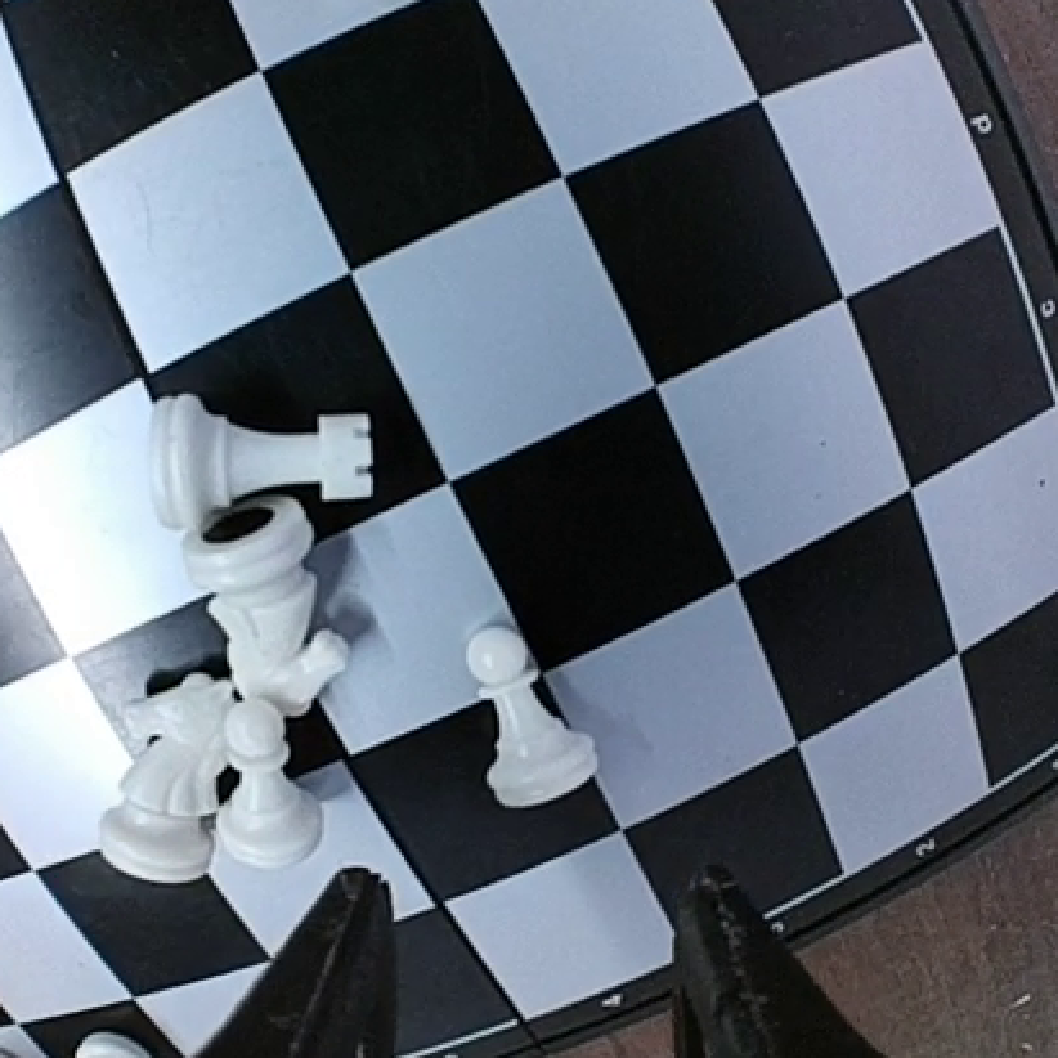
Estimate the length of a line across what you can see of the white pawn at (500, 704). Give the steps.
Physical span ≈ 2.4 cm
Opposite edges: (466, 654), (562, 794)
Span in the image = √((562 - 466)² + (794 - 654)²) = 170 px
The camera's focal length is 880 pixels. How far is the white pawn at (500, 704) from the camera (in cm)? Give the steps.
Distance = focal length × physical span / span in the image = 880 × 2.4 / 170 = 12.4 cm
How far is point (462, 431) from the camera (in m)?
0.119
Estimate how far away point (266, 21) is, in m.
0.109
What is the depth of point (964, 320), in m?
0.124
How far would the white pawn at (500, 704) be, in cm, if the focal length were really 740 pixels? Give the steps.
Distance = focal length × physical span / span in the image = 740 × 2.4 / 170 = 10.4 cm
